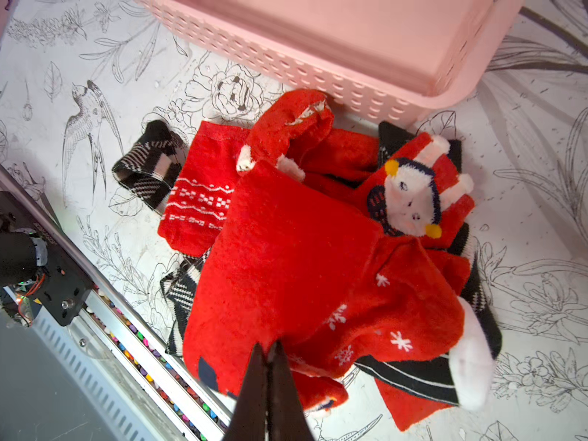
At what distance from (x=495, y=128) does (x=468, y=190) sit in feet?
0.21

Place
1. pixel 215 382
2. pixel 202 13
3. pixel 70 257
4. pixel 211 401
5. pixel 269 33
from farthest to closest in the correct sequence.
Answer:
pixel 70 257 > pixel 211 401 > pixel 269 33 > pixel 202 13 > pixel 215 382

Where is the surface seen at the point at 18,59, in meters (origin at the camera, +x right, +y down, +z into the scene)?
(-0.389, -0.212, 0.302)

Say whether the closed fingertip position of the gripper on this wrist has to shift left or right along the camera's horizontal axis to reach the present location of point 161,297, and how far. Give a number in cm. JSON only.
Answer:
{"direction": "left", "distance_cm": 14.5}

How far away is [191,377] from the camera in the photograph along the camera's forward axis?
10.68 inches

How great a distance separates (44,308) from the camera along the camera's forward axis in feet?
0.98

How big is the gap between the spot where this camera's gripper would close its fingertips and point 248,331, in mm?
11

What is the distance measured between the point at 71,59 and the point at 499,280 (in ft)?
1.71

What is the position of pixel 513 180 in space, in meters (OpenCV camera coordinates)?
(0.174, -0.030, 0.220)

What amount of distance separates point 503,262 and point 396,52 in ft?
0.61

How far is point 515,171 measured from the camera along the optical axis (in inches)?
8.64

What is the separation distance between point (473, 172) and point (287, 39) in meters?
0.20

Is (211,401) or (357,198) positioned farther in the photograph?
(211,401)

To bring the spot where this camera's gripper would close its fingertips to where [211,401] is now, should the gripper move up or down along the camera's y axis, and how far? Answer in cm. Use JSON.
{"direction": "down", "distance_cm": 13.7}

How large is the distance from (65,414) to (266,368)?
41.3 cm

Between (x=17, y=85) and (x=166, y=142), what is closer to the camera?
(x=166, y=142)

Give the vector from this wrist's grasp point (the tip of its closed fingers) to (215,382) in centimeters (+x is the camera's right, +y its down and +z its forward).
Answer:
(-2.3, 1.5, 0.7)

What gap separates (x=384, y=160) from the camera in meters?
0.19

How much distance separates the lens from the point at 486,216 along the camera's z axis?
22.4cm

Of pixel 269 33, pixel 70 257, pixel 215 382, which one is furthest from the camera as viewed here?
pixel 70 257

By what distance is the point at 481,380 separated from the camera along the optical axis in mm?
167

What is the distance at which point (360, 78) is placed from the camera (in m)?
0.15

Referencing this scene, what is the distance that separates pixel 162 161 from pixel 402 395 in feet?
0.89

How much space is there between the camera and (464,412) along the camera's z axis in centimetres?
23.1

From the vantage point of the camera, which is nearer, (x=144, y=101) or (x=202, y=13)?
(x=202, y=13)

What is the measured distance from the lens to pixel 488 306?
211 millimetres

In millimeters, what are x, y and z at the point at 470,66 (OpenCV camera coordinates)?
(95, -78, 145)
